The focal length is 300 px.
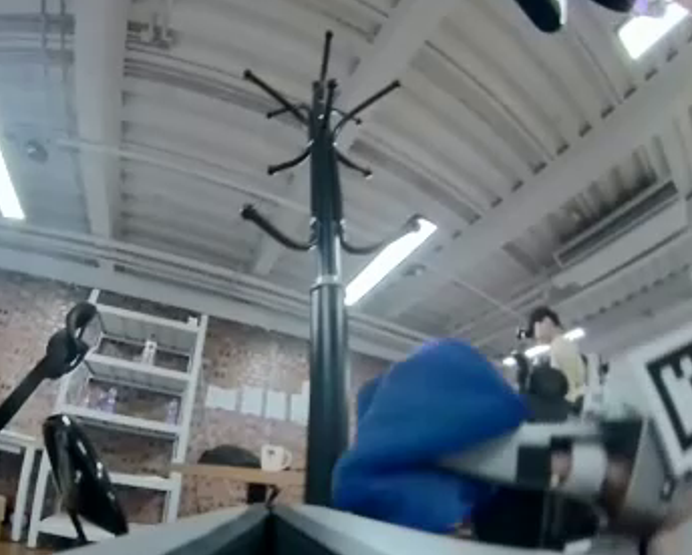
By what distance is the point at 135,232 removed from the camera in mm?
2608

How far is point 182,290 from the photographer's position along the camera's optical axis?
2.781m

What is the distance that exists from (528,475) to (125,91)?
2543 millimetres

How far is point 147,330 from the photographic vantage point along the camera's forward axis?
206.6cm

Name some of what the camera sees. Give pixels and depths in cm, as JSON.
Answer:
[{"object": "cloth", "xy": [427, 433], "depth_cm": 12.7}, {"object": "pole", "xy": [324, 320], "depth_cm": 39.5}]

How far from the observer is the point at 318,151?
60.1 cm

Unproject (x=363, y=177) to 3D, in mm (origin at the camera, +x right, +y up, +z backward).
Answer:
(148, 783, -2489)

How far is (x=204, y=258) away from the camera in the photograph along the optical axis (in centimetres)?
304.5

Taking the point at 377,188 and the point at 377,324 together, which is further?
the point at 377,324

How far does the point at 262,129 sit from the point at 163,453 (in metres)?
2.625

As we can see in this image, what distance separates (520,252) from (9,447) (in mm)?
4680

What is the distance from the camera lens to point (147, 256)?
2.409 meters

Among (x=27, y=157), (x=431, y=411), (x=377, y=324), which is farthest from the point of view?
(x=377, y=324)

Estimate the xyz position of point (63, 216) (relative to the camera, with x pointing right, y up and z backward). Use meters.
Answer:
(-2.674, 0.799, -2.226)

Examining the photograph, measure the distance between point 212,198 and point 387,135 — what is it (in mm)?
1468

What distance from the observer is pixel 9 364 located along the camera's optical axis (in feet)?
4.771

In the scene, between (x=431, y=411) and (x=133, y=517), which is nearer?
(x=431, y=411)

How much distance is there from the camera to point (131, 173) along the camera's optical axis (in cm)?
212.0
